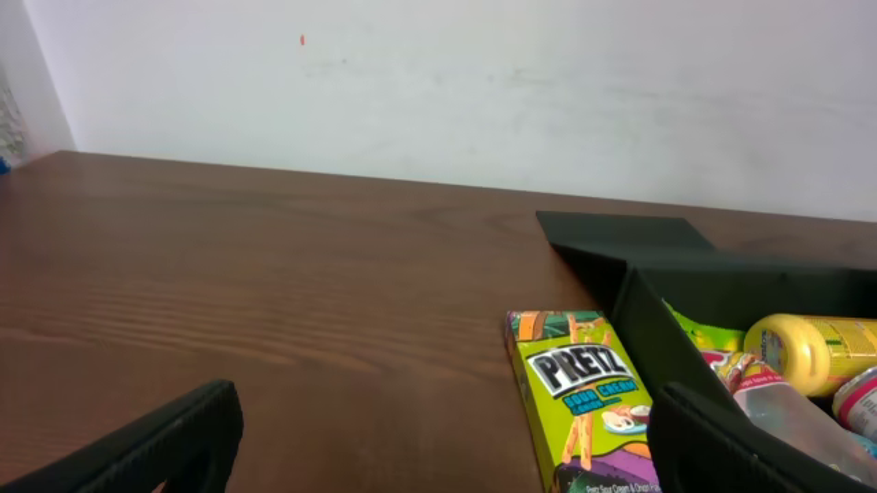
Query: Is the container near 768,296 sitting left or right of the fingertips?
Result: right
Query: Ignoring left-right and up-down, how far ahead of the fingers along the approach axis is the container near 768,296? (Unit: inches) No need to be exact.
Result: 9
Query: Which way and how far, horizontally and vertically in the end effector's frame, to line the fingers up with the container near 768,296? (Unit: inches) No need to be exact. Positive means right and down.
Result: 10, 4
